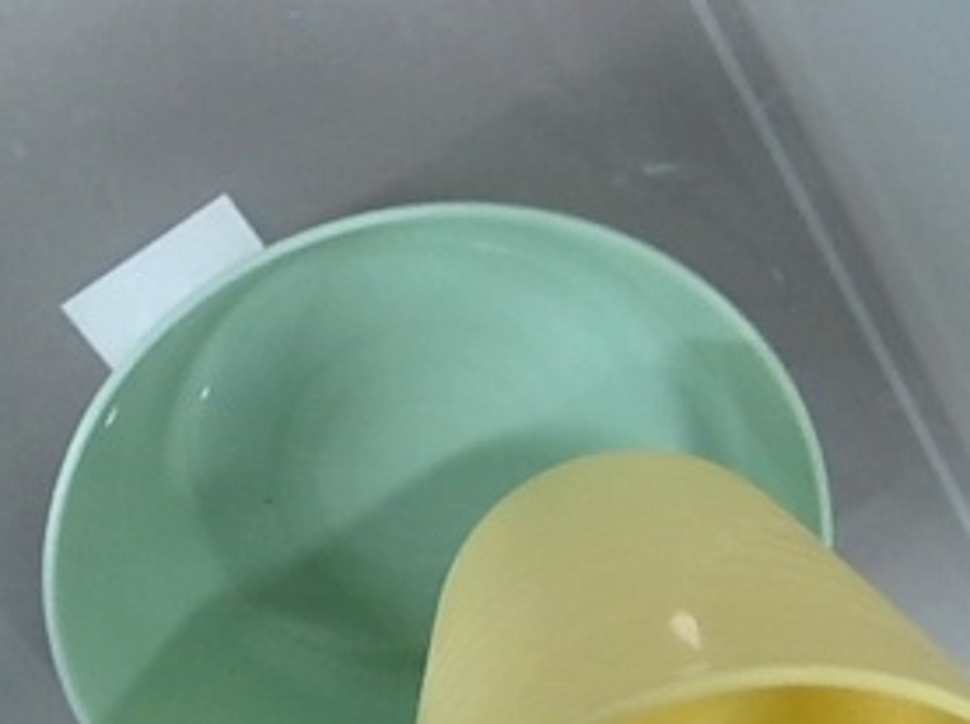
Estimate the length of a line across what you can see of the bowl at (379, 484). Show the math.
Real span ≈ 11.7 cm
Edges: (72, 702), (712, 287)
Apparent span = sqrt((712 - 72)^2 + (702 - 287)^2) = 763 px
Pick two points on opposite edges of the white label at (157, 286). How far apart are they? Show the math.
Real span ≈ 3.5 cm
Edges: (84, 341), (244, 221)
Apparent span = sqrt((244 - 84)^2 + (341 - 221)^2) = 200 px
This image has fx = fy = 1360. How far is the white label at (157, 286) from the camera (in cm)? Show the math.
Distance from the camera = focal length * real span / apparent span = 1360 * 3.5 / 200 = 23.8 cm
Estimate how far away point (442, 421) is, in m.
0.241
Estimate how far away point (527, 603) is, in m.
0.173
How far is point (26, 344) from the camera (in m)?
0.233
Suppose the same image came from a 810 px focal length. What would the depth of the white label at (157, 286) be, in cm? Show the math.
Distance from the camera = focal length * real span / apparent span = 810 * 3.5 / 200 = 14.2 cm
